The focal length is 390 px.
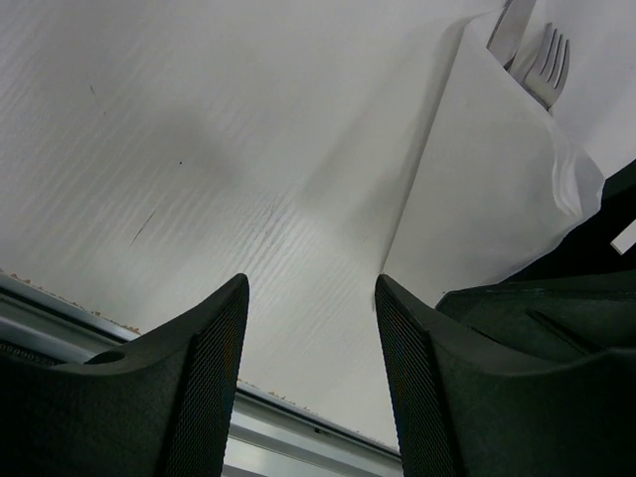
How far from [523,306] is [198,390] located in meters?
0.129

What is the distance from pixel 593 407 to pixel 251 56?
192 millimetres

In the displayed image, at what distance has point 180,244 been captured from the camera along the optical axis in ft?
0.663

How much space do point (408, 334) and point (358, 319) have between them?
16.2 centimetres

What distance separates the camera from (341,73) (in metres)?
0.208

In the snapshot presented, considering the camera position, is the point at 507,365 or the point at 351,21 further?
the point at 351,21

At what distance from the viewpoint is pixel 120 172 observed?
0.593 ft

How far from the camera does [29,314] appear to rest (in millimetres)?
183

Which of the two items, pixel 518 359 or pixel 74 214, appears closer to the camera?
pixel 518 359

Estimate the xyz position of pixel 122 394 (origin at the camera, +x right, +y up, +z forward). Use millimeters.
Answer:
(-28, -22, 55)

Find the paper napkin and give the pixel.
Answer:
[487,179]

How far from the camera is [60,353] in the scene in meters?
0.189

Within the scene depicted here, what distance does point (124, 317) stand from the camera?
0.202 meters

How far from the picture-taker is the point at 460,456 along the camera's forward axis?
7.0cm

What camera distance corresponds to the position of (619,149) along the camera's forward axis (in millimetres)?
320

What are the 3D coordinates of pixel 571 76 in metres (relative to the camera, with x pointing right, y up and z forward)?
(0.180, 0.117, 0.274)

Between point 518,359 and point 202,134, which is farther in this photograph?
point 202,134

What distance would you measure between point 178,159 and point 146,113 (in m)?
0.024

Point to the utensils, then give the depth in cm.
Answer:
[542, 65], 25.8 cm
